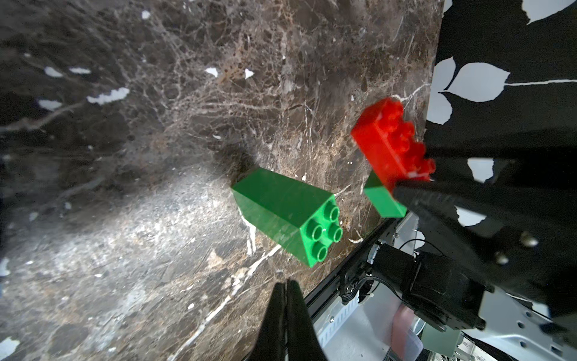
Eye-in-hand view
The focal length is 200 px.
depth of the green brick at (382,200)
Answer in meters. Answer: 0.152 meters.
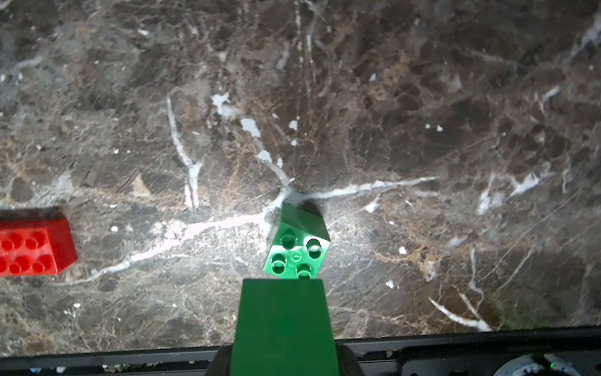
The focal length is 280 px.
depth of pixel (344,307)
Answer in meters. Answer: 0.215 meters.
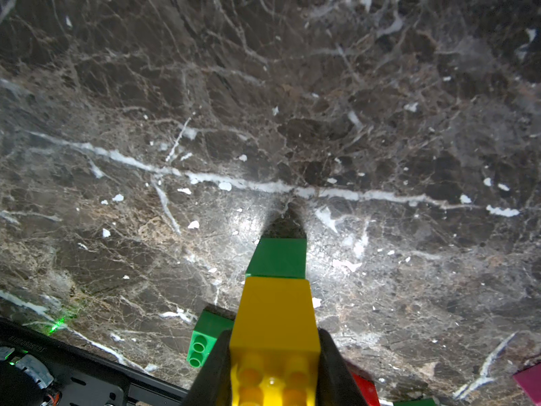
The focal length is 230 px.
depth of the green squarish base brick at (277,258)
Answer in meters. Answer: 0.133 meters.
